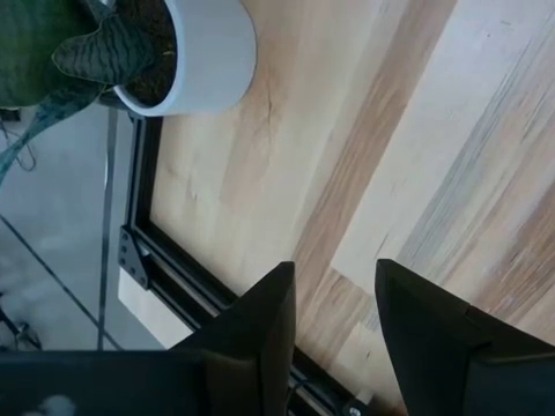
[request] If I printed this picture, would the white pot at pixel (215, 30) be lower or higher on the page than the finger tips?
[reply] higher
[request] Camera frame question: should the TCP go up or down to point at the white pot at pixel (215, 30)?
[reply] up
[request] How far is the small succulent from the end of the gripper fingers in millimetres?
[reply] 184 millimeters
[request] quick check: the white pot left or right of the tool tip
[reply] left
